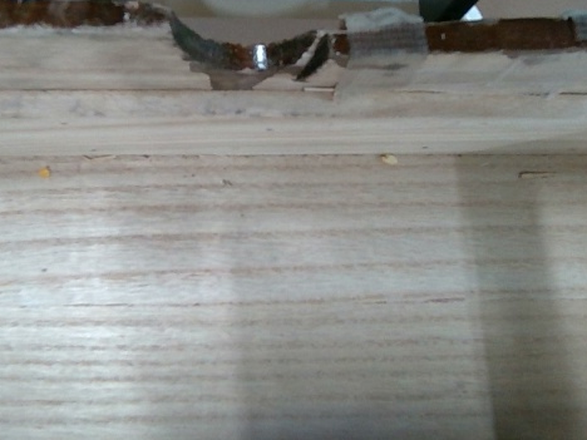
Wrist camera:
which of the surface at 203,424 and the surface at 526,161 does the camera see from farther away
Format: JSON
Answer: {"value": "surface at 526,161"}
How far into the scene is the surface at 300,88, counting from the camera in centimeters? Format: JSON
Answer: {"value_cm": 12.4}
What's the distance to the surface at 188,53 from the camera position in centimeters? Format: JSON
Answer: {"value_cm": 10.5}
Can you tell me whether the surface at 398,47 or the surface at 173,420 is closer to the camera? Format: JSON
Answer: {"value": "surface at 398,47"}
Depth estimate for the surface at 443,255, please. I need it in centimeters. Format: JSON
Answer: {"value_cm": 19.9}
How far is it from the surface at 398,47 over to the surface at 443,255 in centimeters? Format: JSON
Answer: {"value_cm": 11.2}
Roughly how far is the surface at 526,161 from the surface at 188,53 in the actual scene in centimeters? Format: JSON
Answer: {"value_cm": 15.7}
